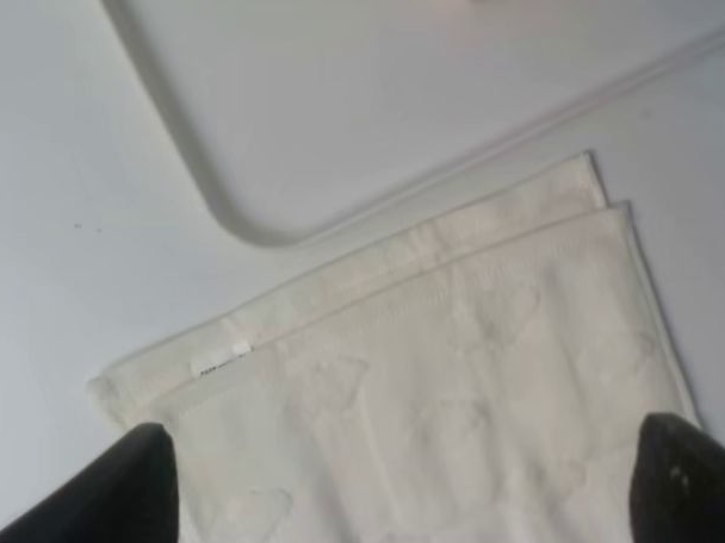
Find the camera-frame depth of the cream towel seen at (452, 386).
The image puts the cream towel seen at (452, 386) at a depth of 35 cm.
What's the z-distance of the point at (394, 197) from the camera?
From the lens, the point at (394, 197) is about 34 cm away.
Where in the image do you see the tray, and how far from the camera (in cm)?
(346, 88), 34 cm
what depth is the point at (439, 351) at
In this image, the depth of the point at (439, 351) is roughly 35 cm.
